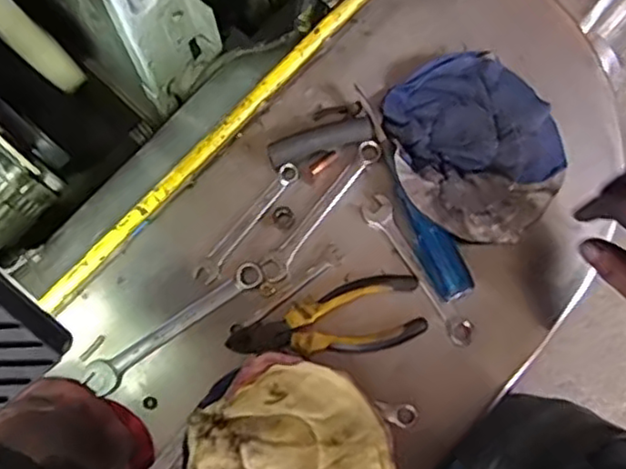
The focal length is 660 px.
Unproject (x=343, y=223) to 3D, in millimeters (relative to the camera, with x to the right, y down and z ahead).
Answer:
(26, -10, 565)

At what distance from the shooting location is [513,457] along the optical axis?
64.3cm

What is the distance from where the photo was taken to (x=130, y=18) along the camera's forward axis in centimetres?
76.0

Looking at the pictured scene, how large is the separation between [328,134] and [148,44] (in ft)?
1.18

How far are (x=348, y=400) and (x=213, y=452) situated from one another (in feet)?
0.37

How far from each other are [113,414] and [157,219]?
167mm

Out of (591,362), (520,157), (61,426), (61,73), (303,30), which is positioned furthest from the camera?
(591,362)

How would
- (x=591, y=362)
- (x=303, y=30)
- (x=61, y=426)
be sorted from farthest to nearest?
(x=591, y=362) → (x=303, y=30) → (x=61, y=426)

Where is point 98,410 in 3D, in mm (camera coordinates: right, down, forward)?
(-173, 142, 530)

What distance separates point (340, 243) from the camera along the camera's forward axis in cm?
56.1

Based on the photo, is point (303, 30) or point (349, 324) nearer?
point (349, 324)

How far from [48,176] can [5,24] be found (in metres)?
0.22

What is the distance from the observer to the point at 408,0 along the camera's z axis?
61.9 centimetres

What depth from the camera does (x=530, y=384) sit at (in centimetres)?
140.5

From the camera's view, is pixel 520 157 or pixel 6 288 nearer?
pixel 6 288

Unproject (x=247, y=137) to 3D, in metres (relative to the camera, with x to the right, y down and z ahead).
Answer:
(-0.059, -0.086, 0.588)

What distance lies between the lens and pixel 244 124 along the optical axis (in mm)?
590

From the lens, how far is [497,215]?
0.56 meters

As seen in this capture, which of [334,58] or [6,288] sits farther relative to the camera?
[334,58]

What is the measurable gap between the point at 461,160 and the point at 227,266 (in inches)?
8.52

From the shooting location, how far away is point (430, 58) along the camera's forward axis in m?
0.60

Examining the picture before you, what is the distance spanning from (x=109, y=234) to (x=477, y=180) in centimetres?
31.7

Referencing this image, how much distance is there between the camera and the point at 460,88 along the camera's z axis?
584mm
